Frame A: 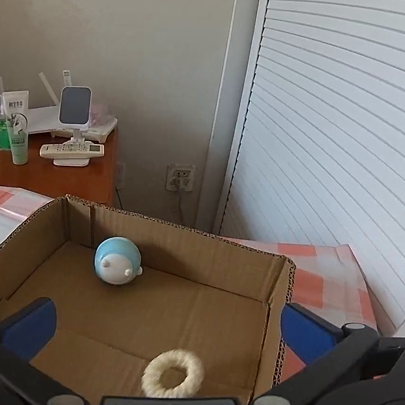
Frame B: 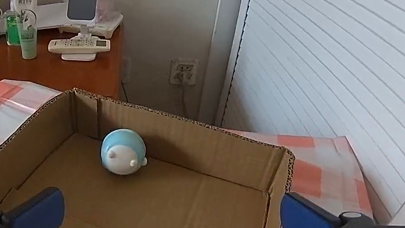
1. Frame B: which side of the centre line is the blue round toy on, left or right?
Left
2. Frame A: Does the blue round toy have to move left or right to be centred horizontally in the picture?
Right
